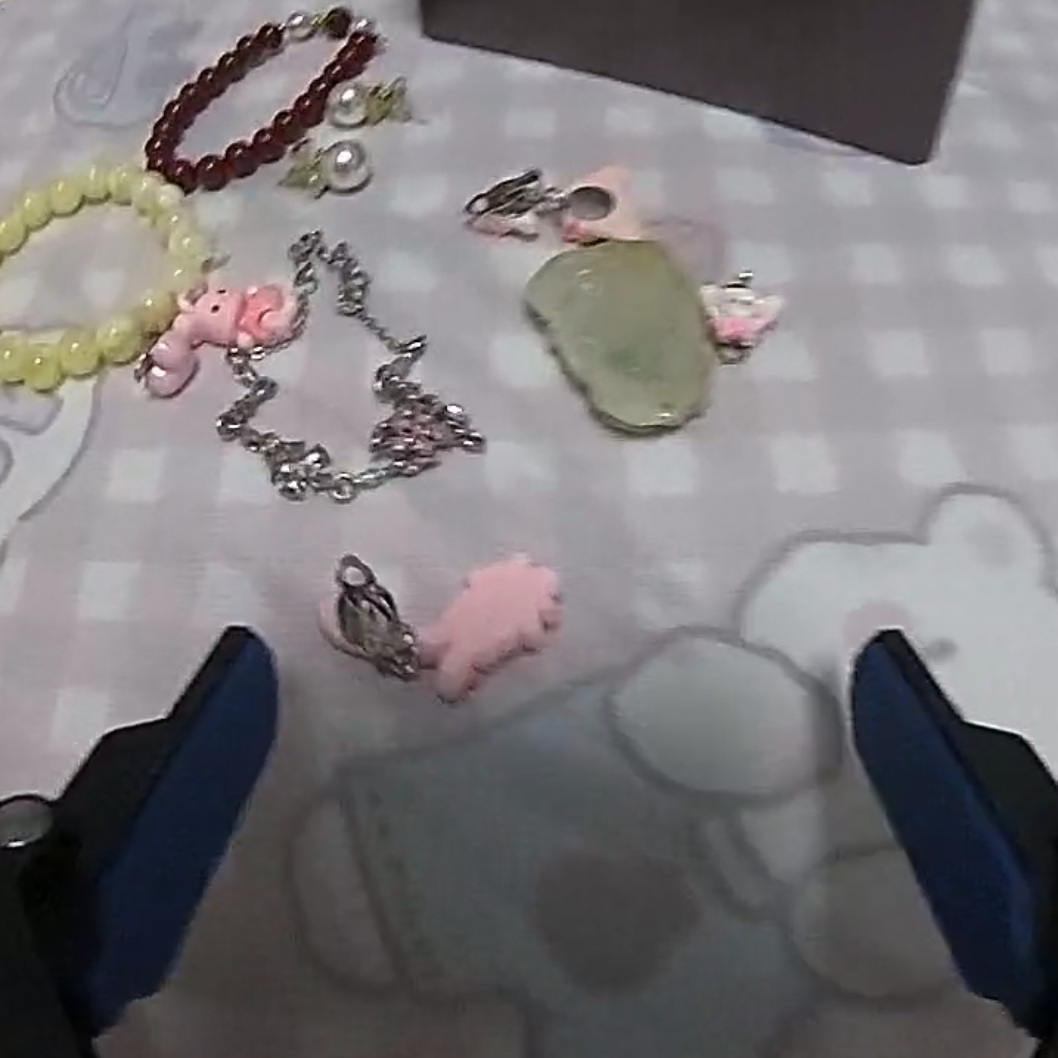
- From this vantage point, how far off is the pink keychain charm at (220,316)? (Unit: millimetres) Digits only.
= 171
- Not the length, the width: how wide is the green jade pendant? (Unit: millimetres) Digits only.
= 30
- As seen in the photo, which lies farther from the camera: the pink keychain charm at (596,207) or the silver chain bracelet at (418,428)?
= pink keychain charm
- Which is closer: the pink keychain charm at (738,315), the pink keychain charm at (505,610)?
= pink keychain charm at (505,610)
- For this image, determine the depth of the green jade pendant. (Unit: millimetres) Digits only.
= 166
